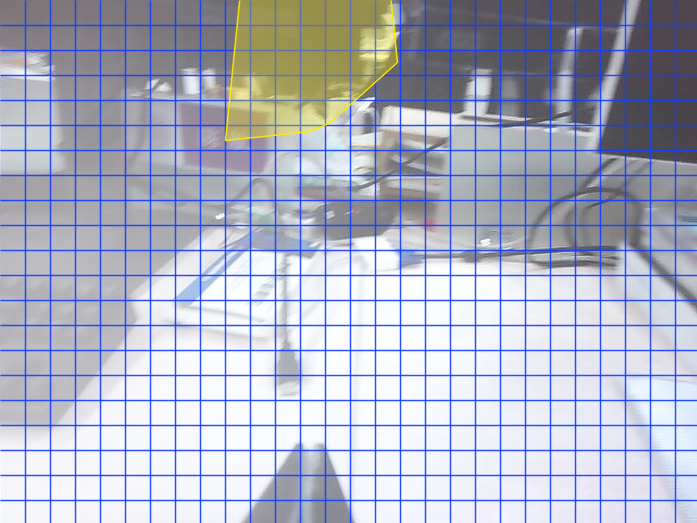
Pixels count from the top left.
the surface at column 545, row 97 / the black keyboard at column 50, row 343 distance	0.750 m
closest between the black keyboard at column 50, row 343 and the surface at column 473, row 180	The black keyboard at column 50, row 343
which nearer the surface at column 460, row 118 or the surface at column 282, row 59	The surface at column 282, row 59
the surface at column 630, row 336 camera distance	0.510 m
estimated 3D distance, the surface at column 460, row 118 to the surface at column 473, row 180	0.217 m
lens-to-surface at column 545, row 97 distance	0.794 m
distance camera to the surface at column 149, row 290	0.506 m
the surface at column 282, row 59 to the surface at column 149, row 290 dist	0.351 m
